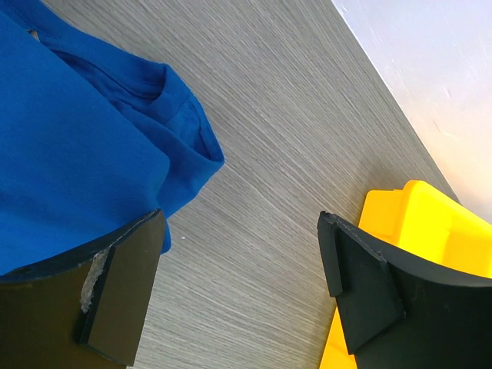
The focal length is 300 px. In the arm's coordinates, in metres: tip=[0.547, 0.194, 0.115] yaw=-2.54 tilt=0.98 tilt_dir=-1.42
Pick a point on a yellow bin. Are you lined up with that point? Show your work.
Yellow bin: pixel (462, 234)
Going straight down, the gripper lands at: (185, 207)
Gap right in the picture ≈ 0.422 m
Gap up in the picture ≈ -0.060 m
Picture right, in the arm's axes = (cos(yaw), sin(yaw)) = (cos(-2.54), sin(-2.54)) = (-0.824, -0.566)
Picture up, in the arm's axes = (-sin(yaw), cos(yaw)) = (0.566, -0.824)
Move = gap right × picture right + gap up × picture up = 0.422 × (-0.824, -0.566) + (-0.060) × (0.566, -0.824) = (-0.382, -0.189) m
New position = tip + move = (0.547, 0.194) + (-0.382, -0.189) = (0.165, 0.005) m
Length of the move = √((-0.382)² + (-0.189)²) = 0.426 m
Lined up (within 0.02 m)? 0.426 ≥ 0.02, so no
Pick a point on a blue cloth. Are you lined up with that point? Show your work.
Blue cloth: pixel (108, 141)
Going straight down, the gripper lands at: (185, 207)
Gap right in the picture ≈ -0.054 m
Gap up in the picture ≈ 0.040 m
Picture right, in the arm's axes = (cos(yaw), sin(yaw)) = (cos(-2.54), sin(-2.54)) = (-0.824, -0.566)
Picture up, in the arm's axes = (-sin(yaw), cos(yaw)) = (0.566, -0.824)
Move = gap right × picture right + gap up × picture up = -0.054 × (-0.824, -0.566) + 0.040 × (0.566, -0.824) = (0.067, -0.002) m
New position = tip + move = (0.547, 0.194) + (0.067, -0.002) = (0.614, 0.192) m
Length of the move = √(0.067² + (-0.002)²) = 0.067 m
Lined up (within 0.02 m)? 0.067 ≥ 0.02, so no
